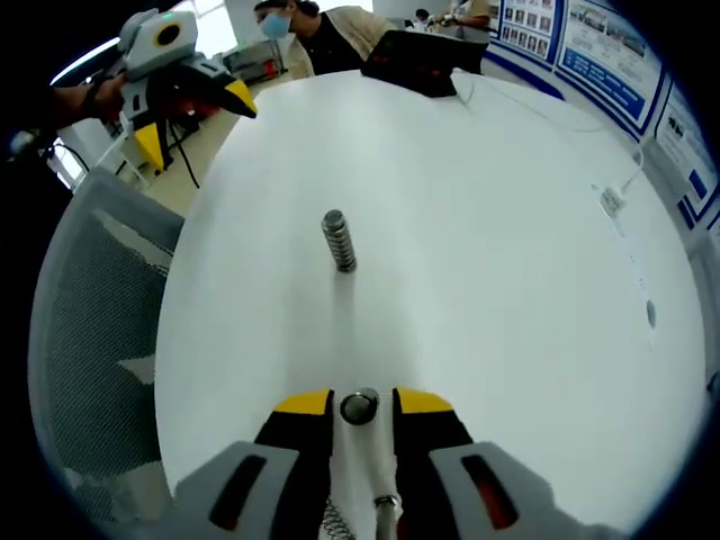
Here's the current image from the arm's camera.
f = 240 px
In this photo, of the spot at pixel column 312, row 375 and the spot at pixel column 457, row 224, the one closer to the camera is the spot at pixel column 312, row 375.
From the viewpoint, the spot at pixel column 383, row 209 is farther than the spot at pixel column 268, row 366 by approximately 5.2 cm.
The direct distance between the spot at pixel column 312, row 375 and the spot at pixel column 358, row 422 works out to 7.1 cm.
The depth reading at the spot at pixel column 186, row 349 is 16.0 cm.
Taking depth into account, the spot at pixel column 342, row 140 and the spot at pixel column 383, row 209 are 13.5 cm apart.
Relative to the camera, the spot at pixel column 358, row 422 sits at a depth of 8.8 cm.
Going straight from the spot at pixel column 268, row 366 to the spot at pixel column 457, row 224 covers 19.2 cm.
